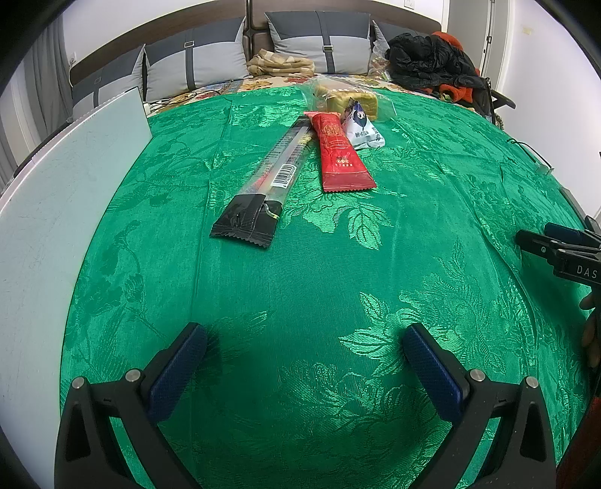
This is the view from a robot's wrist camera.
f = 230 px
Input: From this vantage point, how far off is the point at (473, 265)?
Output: 134 mm
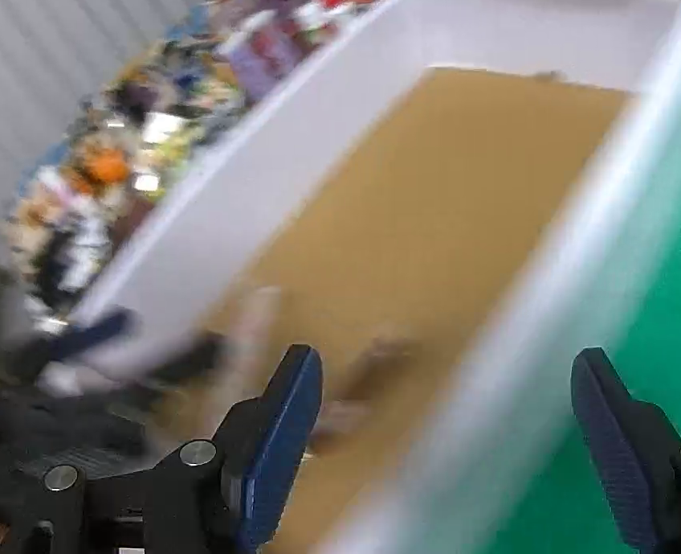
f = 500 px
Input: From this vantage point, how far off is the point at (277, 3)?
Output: 834 mm
